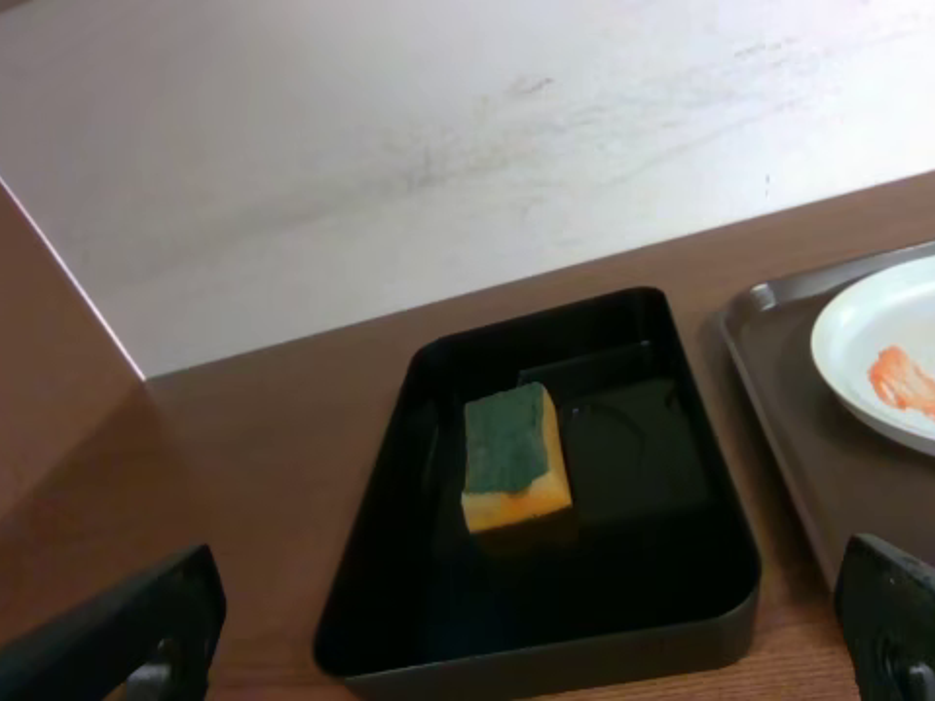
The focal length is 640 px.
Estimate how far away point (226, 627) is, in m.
0.347
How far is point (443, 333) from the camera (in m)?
0.581
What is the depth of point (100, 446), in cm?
59.7
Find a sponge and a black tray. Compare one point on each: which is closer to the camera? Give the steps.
Sponge: pixel (517, 489), depth ≈ 33.2 cm
Black tray: pixel (612, 606), depth ≈ 28.6 cm
Depths: 28.6 < 33.2
Closer: black tray
